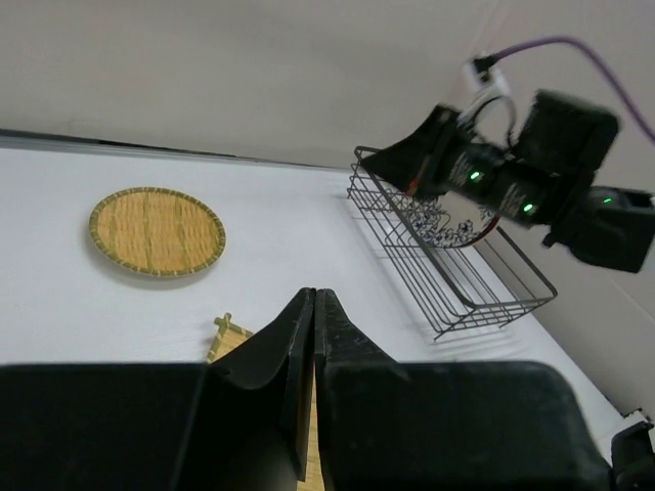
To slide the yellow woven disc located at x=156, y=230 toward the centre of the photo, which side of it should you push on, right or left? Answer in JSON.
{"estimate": "left"}
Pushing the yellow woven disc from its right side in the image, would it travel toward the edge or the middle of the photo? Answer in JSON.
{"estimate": "the edge"}
